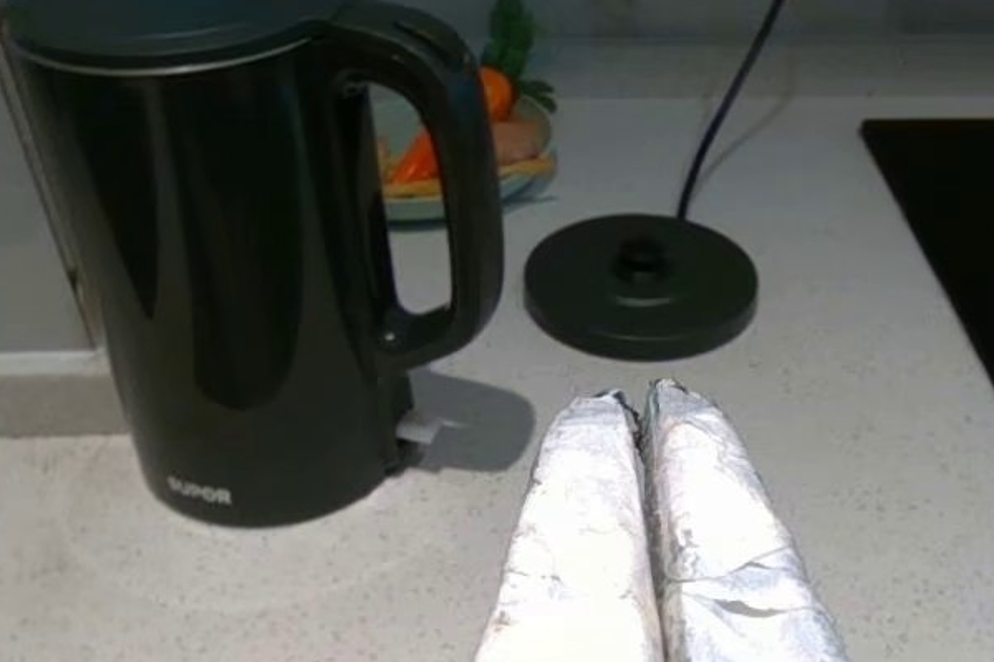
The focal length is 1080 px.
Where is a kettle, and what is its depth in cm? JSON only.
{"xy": [201, 50], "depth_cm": 37.0}
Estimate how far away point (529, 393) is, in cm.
59.3
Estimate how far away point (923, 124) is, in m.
0.82
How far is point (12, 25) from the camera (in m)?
0.38
